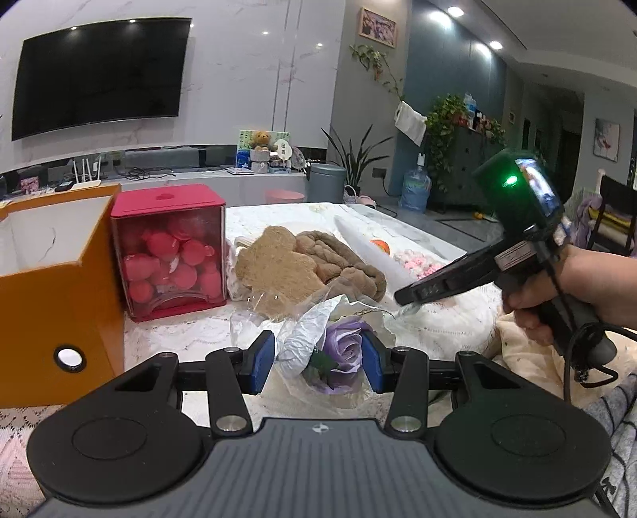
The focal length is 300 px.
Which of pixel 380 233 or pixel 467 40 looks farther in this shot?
pixel 467 40

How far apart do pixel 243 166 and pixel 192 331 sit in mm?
1860

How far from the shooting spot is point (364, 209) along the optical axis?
2.777 feet

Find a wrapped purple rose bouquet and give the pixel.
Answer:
(342,351)

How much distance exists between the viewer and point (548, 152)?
13.005 feet

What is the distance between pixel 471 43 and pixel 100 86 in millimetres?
3647

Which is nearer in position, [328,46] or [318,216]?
[318,216]

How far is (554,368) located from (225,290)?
37.1 centimetres

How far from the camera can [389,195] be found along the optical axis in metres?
2.795

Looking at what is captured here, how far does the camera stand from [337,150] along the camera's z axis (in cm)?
226.9

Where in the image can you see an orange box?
(48, 279)

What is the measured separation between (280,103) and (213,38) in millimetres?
695

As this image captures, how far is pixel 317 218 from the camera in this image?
0.700 m

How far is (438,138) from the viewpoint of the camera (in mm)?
2548

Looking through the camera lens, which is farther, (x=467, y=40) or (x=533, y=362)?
(x=467, y=40)

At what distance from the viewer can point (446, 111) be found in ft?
7.954

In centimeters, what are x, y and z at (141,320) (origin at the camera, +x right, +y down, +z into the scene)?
(-19.5, 5.9, 28.3)

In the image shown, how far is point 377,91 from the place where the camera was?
86.87 inches

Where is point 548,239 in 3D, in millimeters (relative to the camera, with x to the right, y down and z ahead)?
(154, -18, 157)
